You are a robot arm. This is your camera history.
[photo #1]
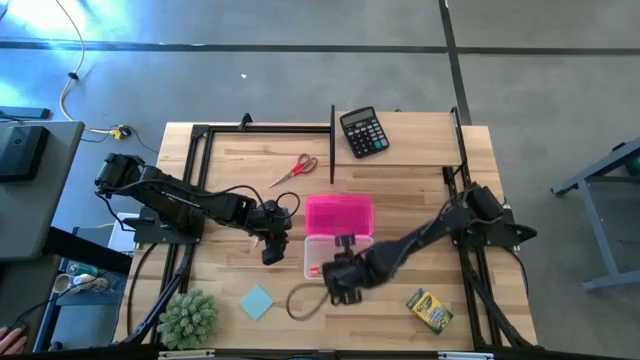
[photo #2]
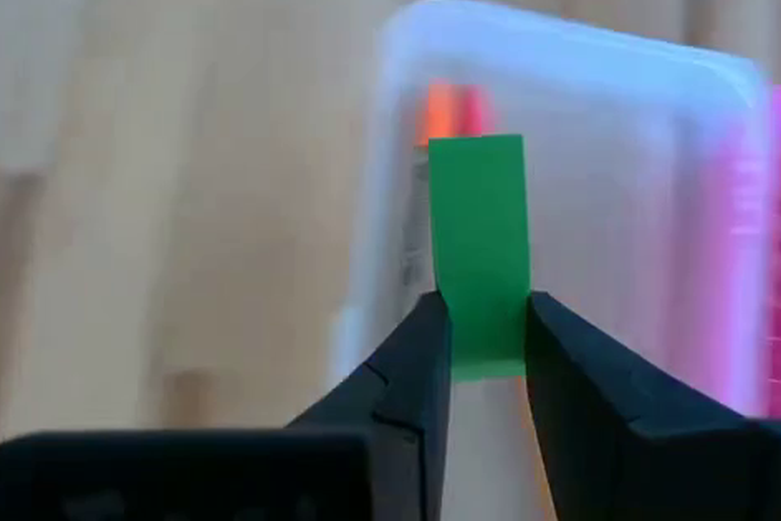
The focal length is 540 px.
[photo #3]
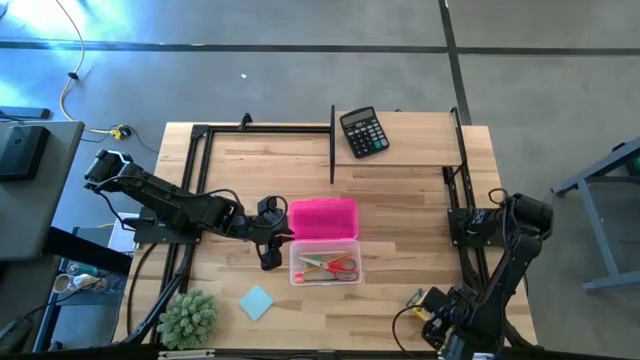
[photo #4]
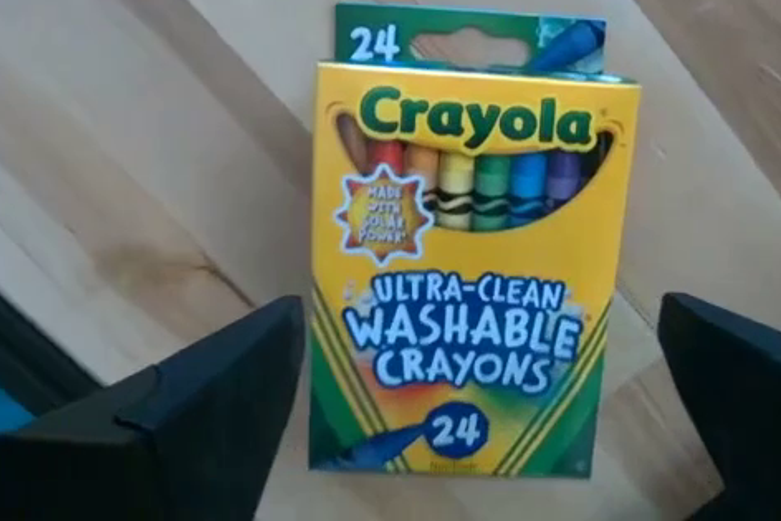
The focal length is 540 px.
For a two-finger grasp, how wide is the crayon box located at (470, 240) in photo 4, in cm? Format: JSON {"result_cm": 6.9}
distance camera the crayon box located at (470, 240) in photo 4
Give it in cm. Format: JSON {"result_cm": 11.9}
